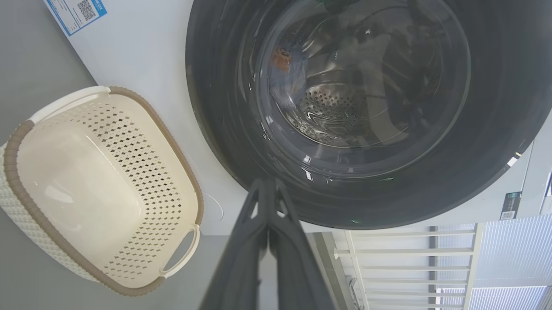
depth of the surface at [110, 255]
about 42.3 centimeters
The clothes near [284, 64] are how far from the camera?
about 36.7 centimeters
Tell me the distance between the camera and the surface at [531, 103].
about 26.7 centimeters
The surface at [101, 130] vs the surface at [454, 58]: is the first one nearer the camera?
no
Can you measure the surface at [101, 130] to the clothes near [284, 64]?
about 34.0 centimeters
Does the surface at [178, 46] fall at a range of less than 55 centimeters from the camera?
yes
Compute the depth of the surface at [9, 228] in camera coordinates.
about 31.4 centimeters
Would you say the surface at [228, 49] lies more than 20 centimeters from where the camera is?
yes
